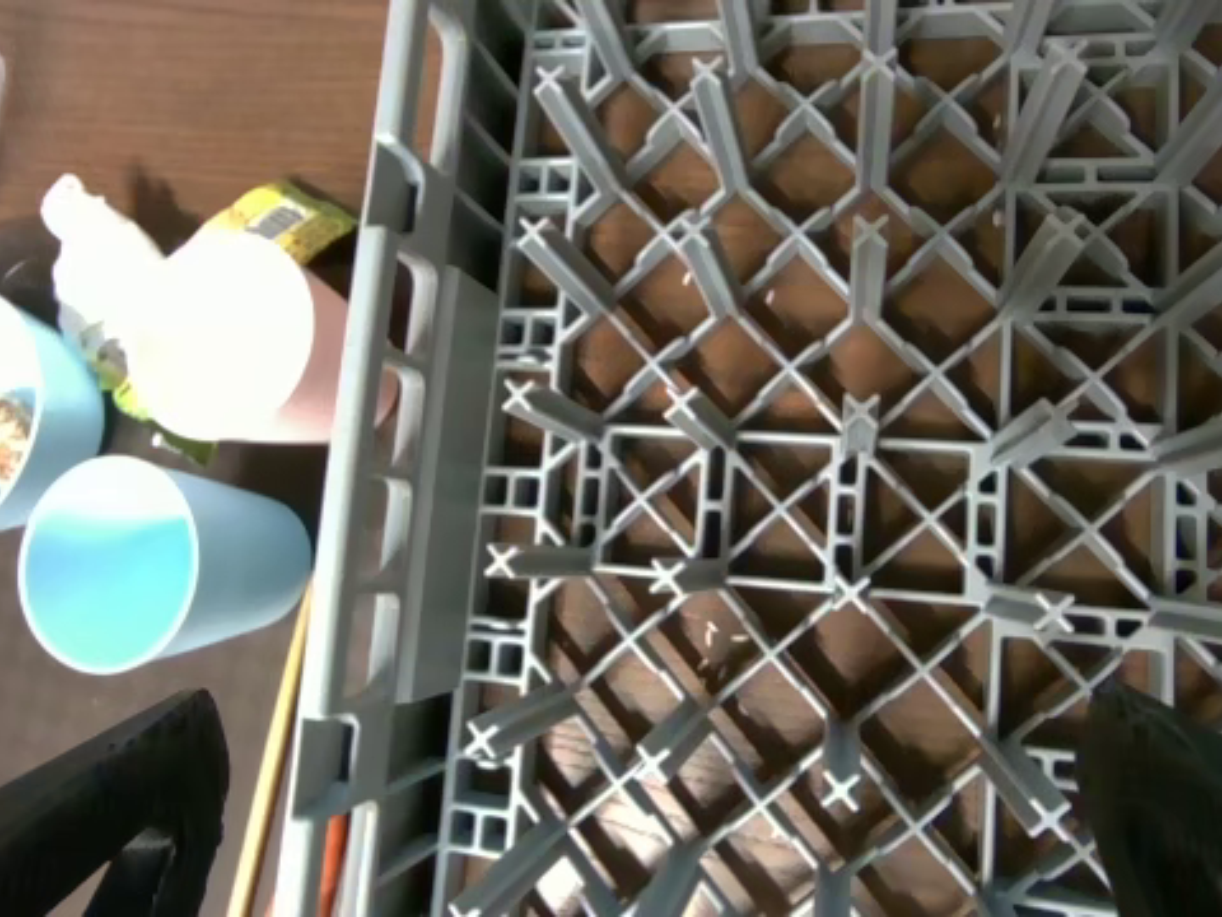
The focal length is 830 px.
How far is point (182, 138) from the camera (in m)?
0.421
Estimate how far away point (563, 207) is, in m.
0.353
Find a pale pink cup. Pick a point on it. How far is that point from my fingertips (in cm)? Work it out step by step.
Where the fingertips would meet: at (657, 757), depth ≈ 9.5 cm
Pale pink cup: at (235, 352), depth ≈ 29.4 cm
Ahead = object depth - fingertip depth = 29.4 - 9.5 = 19.9 cm
Right of the fingertips ≈ -15.1 cm
Down from the fingertips ≈ -7.1 cm
Total distance = sqrt(ahead^2 + right^2 + down^2) = sqrt(19.9^2 + (-15.1)^2 + (-7.1)^2) = 26.0 cm
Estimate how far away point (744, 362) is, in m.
0.333
